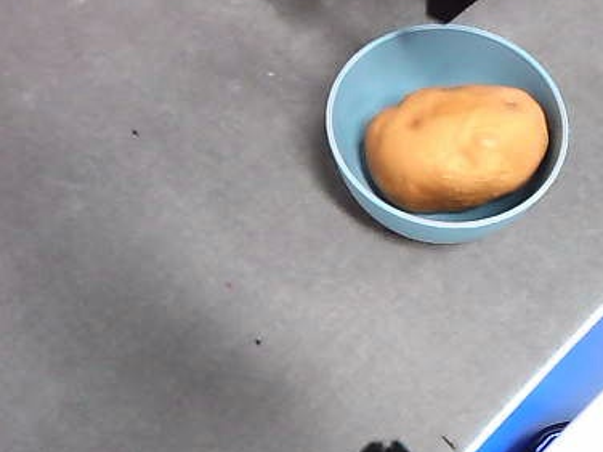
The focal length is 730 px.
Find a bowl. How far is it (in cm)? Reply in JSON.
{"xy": [355, 175], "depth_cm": 38.3}
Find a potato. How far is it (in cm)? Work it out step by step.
Location: (456, 146)
Opposite edges: (364, 148), (547, 148)
Size in pixels = 547 − 364 = 183 px
Actual size ≈ 9.2 cm
Depth = focal length × actual size / size in pixels = 730 × 9.2 / 183 = 36.7 cm
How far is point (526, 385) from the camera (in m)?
0.37
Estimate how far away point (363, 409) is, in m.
0.36
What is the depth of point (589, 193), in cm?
41.0
